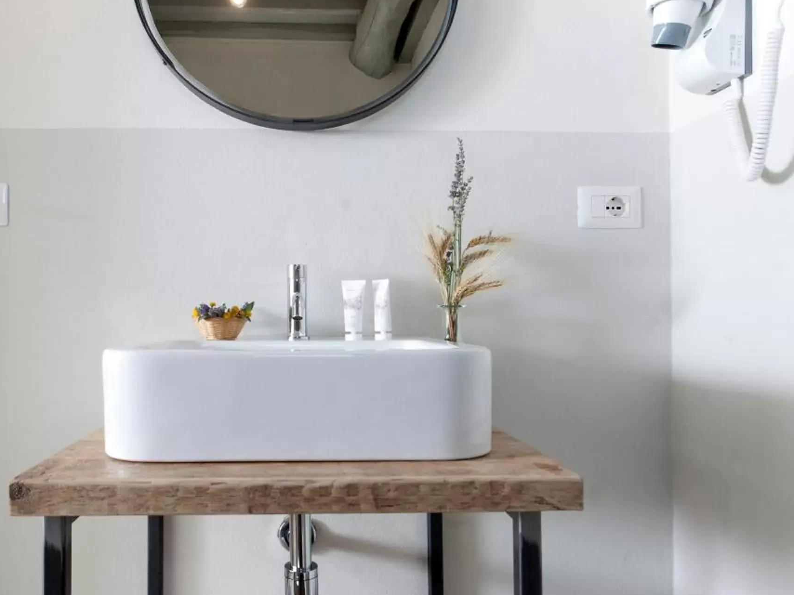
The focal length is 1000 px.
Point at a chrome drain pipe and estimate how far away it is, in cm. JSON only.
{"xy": [301, 587], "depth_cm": 154.4}
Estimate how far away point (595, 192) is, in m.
1.87
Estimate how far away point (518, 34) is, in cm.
187.5
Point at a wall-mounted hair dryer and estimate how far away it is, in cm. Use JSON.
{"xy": [719, 33], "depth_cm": 160.8}
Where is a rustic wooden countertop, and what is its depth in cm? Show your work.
Position in the image: (294, 484)
Edges: (9, 488), (578, 484)
Size in pixels = √((578 − 9)² + (488 − 484)²) = 569 px
True size ≈ 69.4 cm
Depth = focal length × true size / size in pixels = 1000 × 69.4 / 569 = 122.0 cm
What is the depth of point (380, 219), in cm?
186.6
